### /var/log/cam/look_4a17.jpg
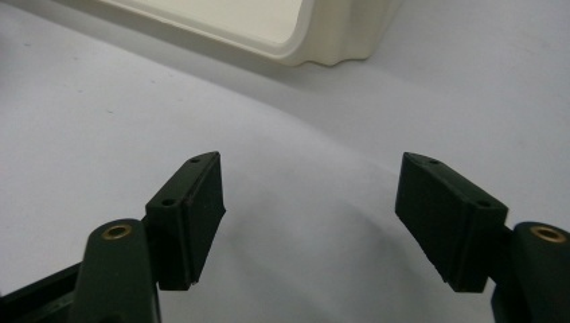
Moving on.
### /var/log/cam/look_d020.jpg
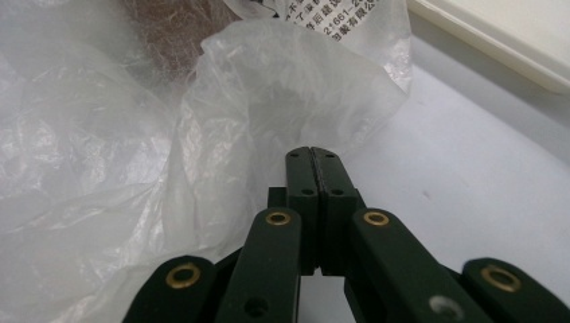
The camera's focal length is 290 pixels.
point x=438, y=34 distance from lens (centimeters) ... 15.2
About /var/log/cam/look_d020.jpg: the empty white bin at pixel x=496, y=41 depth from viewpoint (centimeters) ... 11.9
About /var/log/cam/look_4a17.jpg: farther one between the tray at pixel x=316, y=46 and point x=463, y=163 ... tray at pixel x=316, y=46
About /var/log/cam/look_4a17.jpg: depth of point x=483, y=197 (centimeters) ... 6.7
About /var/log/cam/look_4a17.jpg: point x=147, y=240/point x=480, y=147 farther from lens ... point x=480, y=147
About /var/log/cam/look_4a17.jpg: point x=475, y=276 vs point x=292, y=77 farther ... point x=292, y=77
